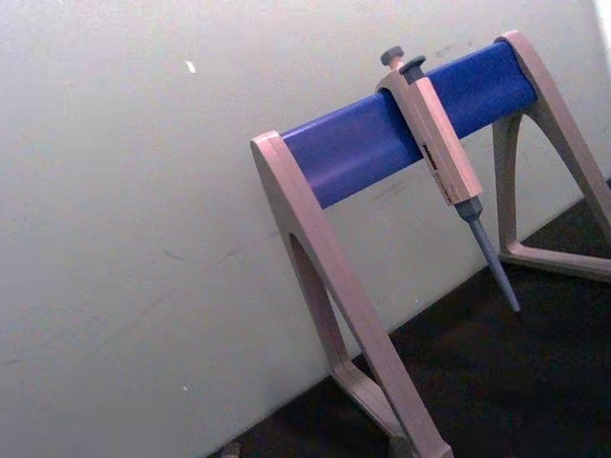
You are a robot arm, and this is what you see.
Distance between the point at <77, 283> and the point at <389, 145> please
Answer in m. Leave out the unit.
0.306
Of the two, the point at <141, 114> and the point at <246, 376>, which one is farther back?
point at <246, 376>
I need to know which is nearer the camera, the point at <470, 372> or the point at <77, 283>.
point at <470, 372>
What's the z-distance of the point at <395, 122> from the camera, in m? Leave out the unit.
0.217
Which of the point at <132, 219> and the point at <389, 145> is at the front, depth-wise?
point at <389, 145>
